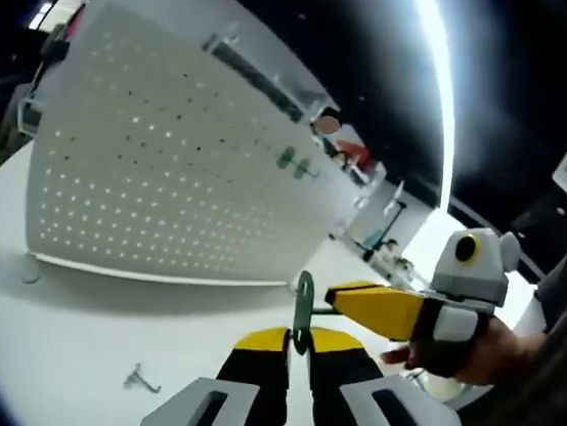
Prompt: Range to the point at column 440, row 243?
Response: About 167 in.

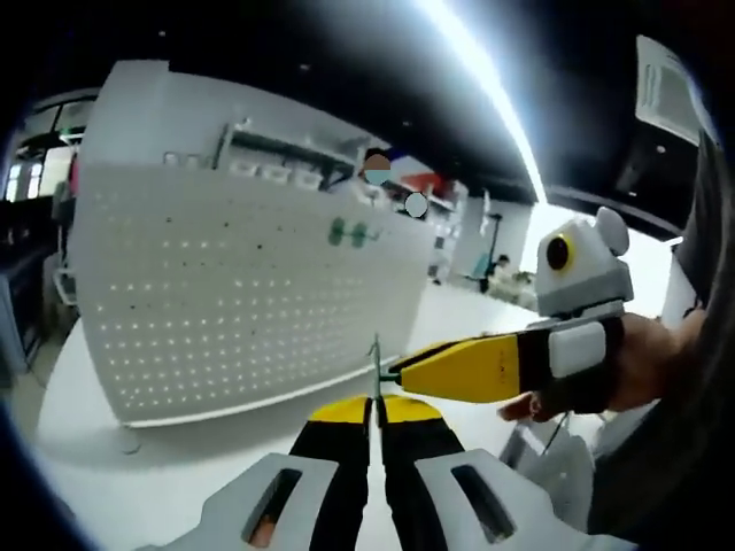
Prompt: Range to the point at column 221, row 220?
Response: About 10 in.

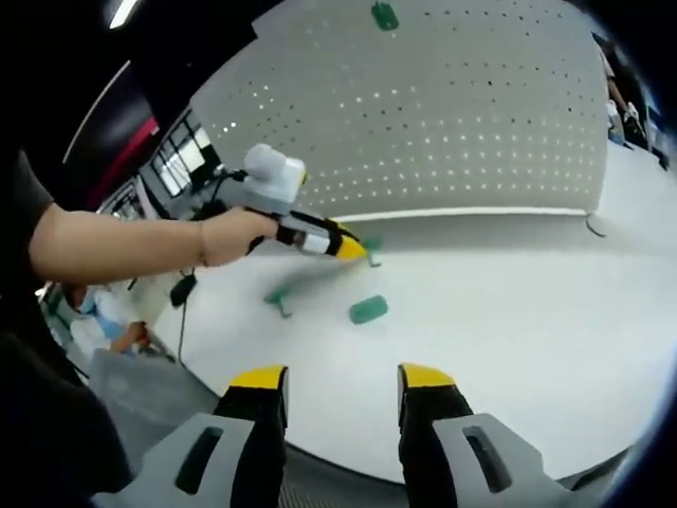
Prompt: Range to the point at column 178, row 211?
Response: About 152 in.

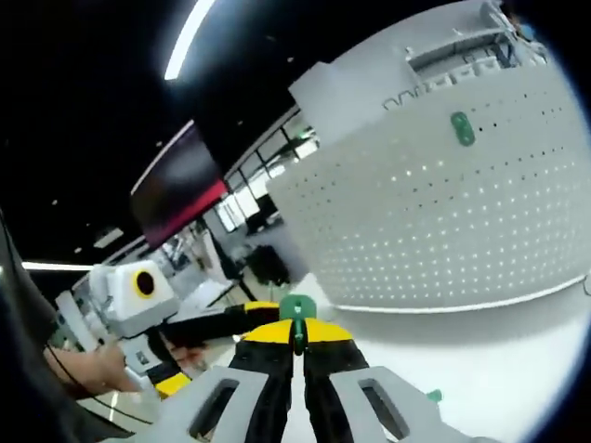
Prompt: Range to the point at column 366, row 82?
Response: About 81 in.

